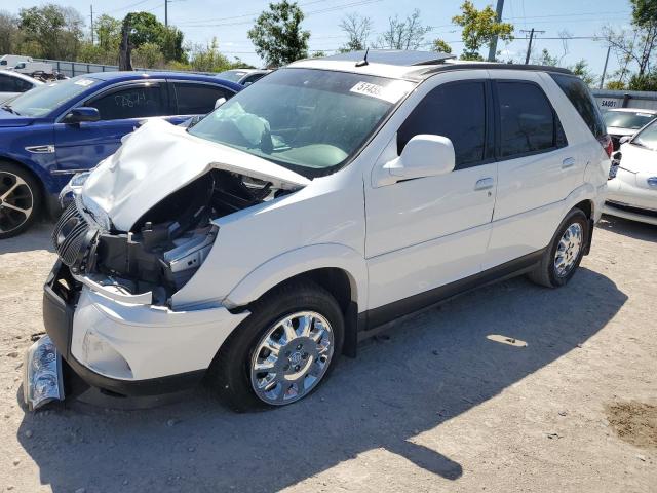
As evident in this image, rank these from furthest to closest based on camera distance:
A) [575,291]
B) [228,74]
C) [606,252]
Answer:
[228,74] > [606,252] > [575,291]

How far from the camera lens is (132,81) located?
6.30 meters

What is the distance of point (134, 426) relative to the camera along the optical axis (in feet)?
9.74

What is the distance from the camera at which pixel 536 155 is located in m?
4.23

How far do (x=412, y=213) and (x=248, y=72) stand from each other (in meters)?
13.2

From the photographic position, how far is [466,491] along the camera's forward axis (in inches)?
105

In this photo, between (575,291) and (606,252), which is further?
(606,252)

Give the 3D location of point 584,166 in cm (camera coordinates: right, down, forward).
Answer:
(222, -69, 476)

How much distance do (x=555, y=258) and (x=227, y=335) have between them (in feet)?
11.3

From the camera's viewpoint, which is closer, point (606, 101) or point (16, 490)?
point (16, 490)

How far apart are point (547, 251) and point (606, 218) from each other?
14.1 feet

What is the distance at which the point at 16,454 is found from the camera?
2695 mm

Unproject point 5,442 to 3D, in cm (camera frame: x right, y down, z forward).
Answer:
(-163, 99, 277)

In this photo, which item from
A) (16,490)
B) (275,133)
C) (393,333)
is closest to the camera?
(16,490)

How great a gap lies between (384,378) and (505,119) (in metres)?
2.06

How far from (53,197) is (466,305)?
14.1 feet

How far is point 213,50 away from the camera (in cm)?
5384

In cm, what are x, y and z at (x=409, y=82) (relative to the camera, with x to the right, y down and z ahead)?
(50, -102, 343)

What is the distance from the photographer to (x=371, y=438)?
9.78 feet

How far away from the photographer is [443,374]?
366 centimetres

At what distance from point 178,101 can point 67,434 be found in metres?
4.65

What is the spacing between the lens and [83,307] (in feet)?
8.65

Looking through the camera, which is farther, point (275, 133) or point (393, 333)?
point (393, 333)
